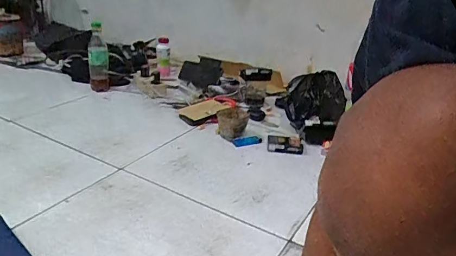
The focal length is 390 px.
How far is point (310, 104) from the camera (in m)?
1.056
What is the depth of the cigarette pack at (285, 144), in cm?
98.6
